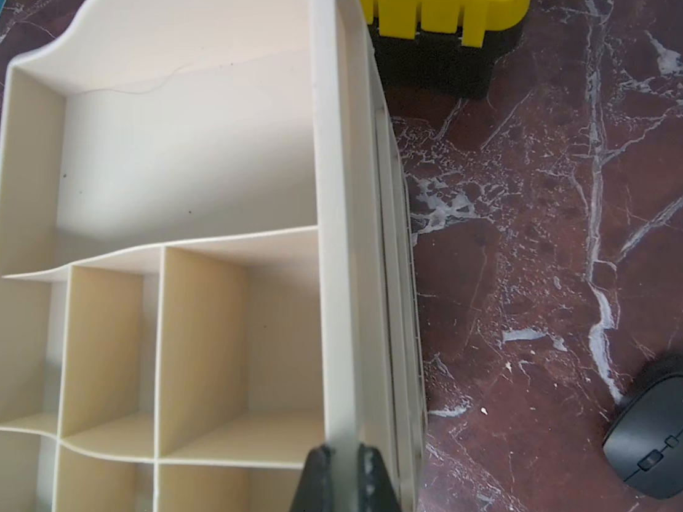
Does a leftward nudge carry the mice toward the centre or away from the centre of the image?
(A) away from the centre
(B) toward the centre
B
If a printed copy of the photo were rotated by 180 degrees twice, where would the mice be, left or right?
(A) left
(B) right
B
